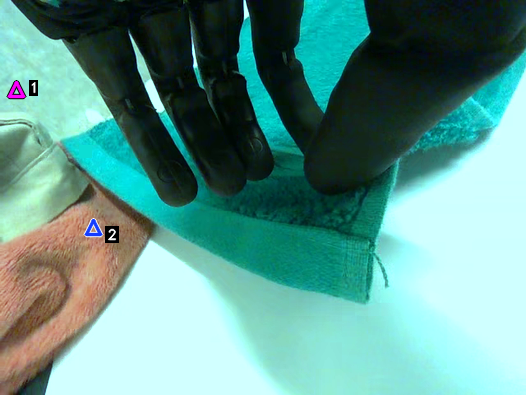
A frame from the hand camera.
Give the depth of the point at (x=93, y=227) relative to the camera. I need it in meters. I'd say 0.223 meters.
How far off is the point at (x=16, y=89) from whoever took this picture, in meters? 0.531 meters or so.
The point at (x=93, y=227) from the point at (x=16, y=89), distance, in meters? That's roughly 0.471 meters.
